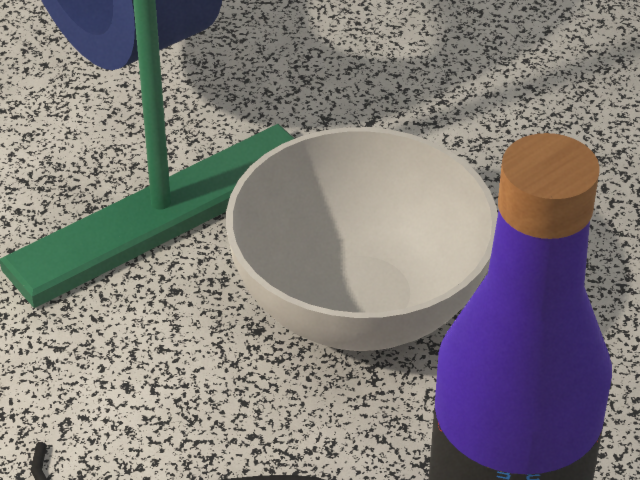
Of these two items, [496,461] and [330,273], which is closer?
[496,461]

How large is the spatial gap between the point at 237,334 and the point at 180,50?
20.7 centimetres

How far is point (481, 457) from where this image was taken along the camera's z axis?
610 mm

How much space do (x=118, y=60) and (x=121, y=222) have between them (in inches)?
3.06

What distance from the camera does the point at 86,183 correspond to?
88.0 cm

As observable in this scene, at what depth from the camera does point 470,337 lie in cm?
59.4

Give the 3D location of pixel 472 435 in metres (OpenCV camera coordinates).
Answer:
(0.052, 0.066, 0.606)

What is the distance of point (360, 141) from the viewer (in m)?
0.83

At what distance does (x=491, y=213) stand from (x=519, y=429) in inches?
8.32

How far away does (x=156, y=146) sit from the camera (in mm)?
821

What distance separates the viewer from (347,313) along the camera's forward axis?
0.75 metres

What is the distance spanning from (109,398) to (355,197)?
15.5 centimetres

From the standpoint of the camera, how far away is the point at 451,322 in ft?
2.67

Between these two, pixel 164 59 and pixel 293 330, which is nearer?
pixel 293 330

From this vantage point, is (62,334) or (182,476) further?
(62,334)

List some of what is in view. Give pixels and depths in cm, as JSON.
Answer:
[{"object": "bottle", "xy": [528, 333], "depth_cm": 57.8}]

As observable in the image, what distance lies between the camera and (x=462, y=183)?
0.82m

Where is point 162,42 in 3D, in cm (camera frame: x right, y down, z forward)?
(-7.2, -9.0, 81.6)
